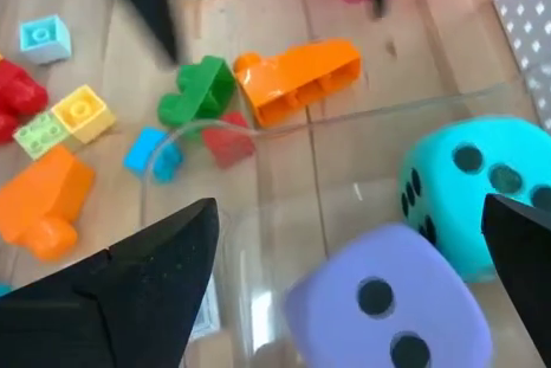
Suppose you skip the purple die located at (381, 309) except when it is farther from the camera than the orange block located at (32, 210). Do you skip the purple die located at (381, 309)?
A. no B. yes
B
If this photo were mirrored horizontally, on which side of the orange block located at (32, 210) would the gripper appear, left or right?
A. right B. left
B
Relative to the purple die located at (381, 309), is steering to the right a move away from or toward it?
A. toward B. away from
A
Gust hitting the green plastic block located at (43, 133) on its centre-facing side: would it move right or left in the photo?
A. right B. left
B
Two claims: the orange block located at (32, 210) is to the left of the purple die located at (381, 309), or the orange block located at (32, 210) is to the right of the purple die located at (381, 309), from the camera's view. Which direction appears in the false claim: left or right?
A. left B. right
B
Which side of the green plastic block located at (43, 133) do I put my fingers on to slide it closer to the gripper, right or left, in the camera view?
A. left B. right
A
